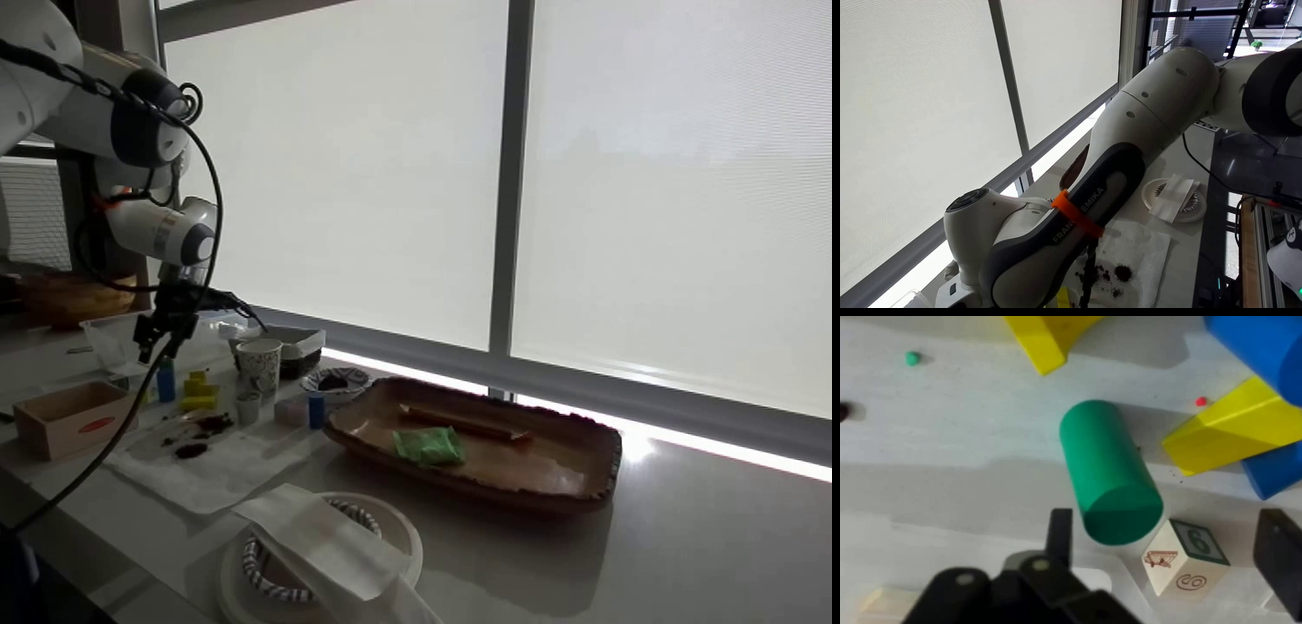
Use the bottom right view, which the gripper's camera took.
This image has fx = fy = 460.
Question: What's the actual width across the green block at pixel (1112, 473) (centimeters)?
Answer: approx. 2.7 cm

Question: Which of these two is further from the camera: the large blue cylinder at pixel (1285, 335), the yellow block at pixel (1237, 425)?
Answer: the yellow block

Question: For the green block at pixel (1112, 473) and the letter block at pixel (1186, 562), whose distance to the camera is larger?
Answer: the letter block

